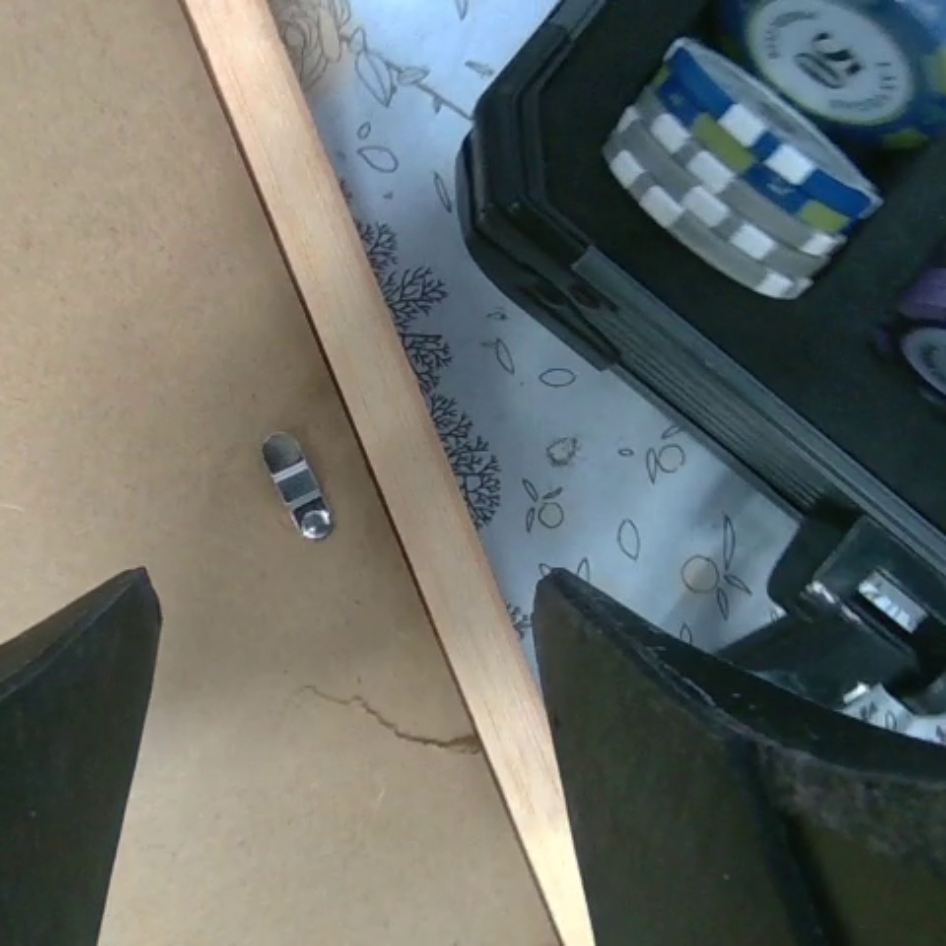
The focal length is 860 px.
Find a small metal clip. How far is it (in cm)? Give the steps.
Pixel: (284, 454)
Edges: (272, 434), (323, 537)
Size in the image = √((323 − 272)² + (537 − 434)²) = 115 px
True size ≈ 2.4 cm
Distance from the camera = focal length × true size ÷ size in the image = 860 × 2.4 ÷ 115 = 17.9 cm
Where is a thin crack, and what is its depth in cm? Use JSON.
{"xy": [359, 700], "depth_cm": 18.8}
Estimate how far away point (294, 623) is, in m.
0.18
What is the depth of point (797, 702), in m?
0.09
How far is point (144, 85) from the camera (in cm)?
16.9
